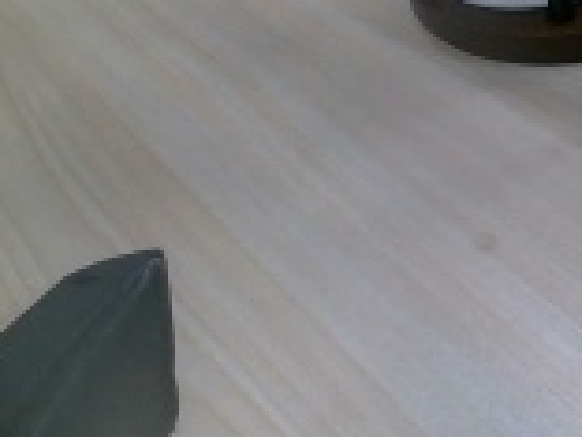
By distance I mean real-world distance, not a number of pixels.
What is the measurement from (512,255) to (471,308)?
1.7 centimetres

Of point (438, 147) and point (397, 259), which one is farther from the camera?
point (438, 147)

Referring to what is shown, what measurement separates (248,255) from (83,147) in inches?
3.41

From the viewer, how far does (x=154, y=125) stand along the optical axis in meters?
0.267

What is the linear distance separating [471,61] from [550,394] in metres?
0.117

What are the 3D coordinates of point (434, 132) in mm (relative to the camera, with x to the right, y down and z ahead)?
(40, -24, 223)

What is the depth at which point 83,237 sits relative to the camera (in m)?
0.240

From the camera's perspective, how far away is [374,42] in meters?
0.261

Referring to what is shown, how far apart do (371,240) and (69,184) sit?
10.5cm

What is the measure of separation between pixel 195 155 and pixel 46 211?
1.85 inches

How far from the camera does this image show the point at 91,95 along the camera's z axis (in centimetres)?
29.3

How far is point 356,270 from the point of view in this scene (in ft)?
0.647

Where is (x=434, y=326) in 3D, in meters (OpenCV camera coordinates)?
(0.032, 0.024, 0.178)

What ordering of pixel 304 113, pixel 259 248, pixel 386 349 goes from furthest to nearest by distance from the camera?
pixel 304 113 → pixel 259 248 → pixel 386 349

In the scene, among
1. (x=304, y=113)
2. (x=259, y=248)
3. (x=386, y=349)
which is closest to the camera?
(x=386, y=349)

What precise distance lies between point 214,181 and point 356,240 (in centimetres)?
5.4

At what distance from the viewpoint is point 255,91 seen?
26.3 cm

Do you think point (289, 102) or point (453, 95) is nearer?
point (453, 95)

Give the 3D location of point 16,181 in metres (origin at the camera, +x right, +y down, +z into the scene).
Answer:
(-0.085, -0.011, 0.270)

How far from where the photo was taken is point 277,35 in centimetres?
28.3

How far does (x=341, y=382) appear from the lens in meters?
0.176

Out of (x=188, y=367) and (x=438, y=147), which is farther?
(x=438, y=147)

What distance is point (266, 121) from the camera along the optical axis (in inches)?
9.89
